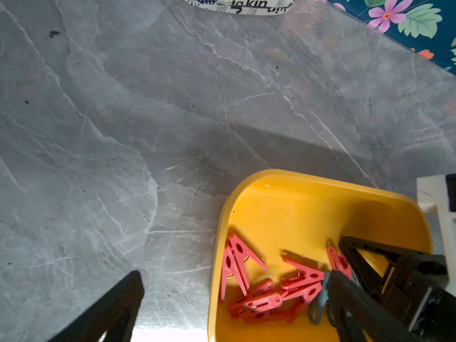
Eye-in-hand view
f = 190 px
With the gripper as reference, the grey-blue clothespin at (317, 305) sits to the right.
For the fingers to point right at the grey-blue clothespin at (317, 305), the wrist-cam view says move down.
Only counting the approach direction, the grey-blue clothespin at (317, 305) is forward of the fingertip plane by 7 cm.
